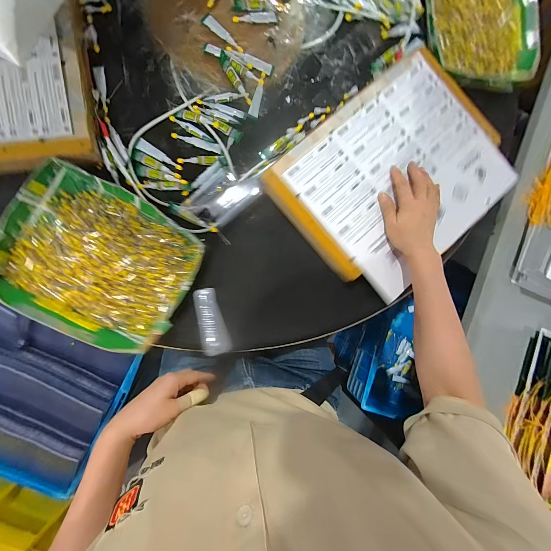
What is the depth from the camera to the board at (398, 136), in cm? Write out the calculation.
Edge pixels: (315, 250), (478, 111)
Actual span across the line of sight: about 36.2 cm
Apparent span = sqrt((478 - 315)^2 + (250 - 111)^2) = 214 px
Focal length: about 260 px
Distance = focal length * actual span / apparent span = 260 * 36.2 / 214 = 44.0 cm
